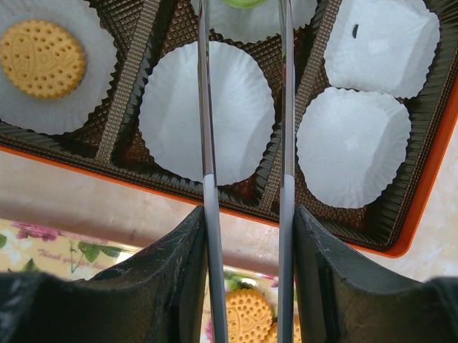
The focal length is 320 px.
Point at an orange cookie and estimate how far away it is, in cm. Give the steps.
Pixel: (40, 50)
Edges: (15, 85), (68, 32)
Size in pixels = √((68 − 15)² + (85 − 32)²) = 75 px
True size ≈ 4.7 cm
Depth = focal length × true size ÷ size in pixels = 320 × 4.7 ÷ 75 = 20.1 cm
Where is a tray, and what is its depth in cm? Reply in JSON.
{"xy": [146, 14], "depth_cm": 18.4}
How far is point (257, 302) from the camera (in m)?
0.254
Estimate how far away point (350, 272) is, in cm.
7.5
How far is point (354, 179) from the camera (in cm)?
26.5
